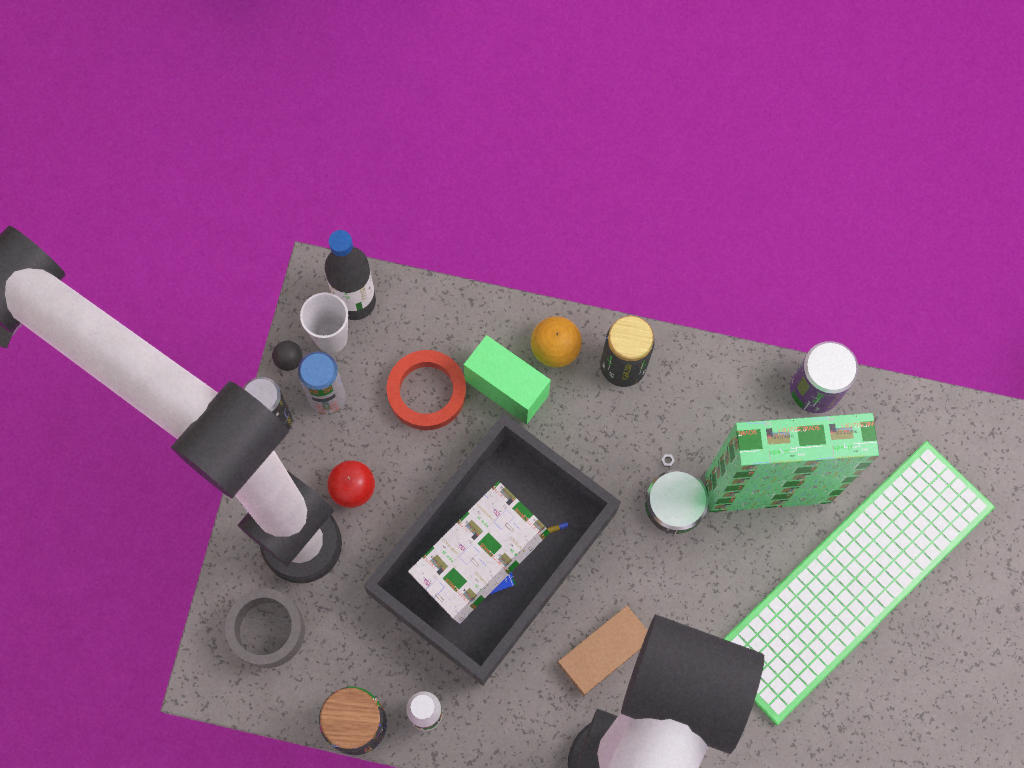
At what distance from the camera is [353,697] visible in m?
1.939

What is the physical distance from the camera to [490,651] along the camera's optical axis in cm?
206.3

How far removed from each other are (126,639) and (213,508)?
0.936 ft

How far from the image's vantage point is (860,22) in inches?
125.64

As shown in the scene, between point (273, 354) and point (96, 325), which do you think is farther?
point (273, 354)

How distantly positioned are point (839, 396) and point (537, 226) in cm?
109.0

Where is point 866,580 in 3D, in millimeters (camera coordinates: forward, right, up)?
(2084, 483, -268)

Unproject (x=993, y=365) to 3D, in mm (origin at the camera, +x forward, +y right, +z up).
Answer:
(2982, 939, 36)

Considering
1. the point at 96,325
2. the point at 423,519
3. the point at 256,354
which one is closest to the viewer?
the point at 96,325

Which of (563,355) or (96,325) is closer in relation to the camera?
(96,325)

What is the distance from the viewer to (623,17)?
10.455ft

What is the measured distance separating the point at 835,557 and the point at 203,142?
1.630m

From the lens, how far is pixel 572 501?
6.966 feet

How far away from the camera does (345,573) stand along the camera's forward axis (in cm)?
209.3

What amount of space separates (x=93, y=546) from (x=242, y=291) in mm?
566

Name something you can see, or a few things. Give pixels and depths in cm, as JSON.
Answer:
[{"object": "box", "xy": [604, 650], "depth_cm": 204.4}, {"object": "cup", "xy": [326, 321], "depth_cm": 218.1}]

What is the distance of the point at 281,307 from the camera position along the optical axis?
2201 millimetres

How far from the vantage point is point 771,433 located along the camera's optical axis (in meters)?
1.869
